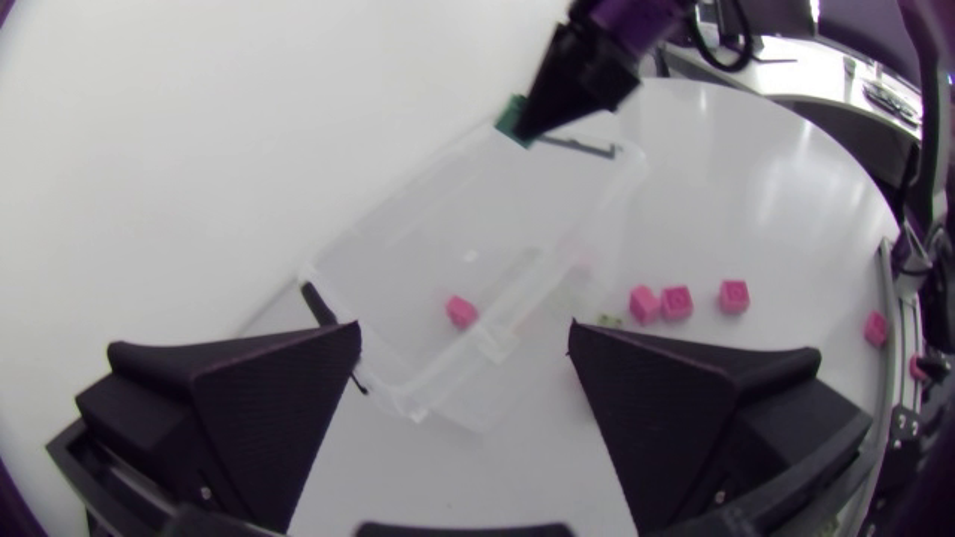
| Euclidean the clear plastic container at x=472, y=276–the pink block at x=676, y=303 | 262 millimetres. |
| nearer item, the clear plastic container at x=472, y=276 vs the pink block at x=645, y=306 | The pink block. |
